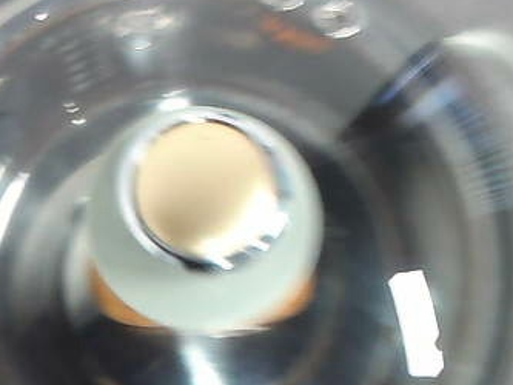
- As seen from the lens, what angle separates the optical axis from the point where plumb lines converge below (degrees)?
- 18 degrees.
